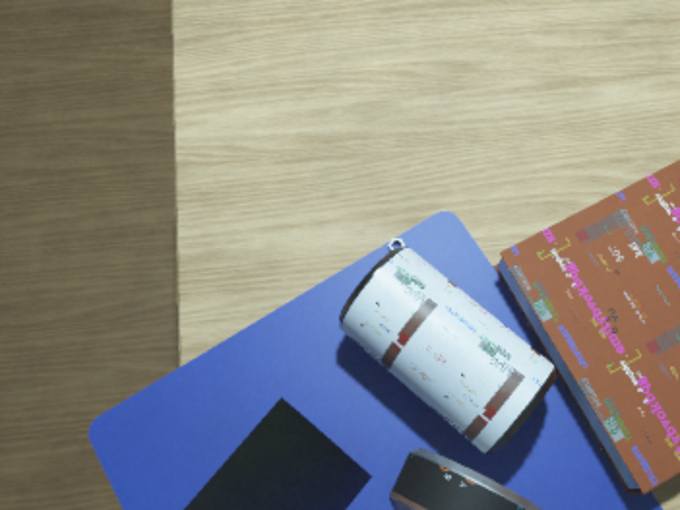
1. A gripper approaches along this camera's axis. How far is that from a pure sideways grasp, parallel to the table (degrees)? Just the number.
72
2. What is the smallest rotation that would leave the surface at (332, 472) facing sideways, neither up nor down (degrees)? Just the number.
27
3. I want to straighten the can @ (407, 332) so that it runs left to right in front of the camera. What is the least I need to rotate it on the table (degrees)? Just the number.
42
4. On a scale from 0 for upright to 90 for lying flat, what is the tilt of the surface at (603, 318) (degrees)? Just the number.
90
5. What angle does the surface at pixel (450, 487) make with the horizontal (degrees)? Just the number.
22
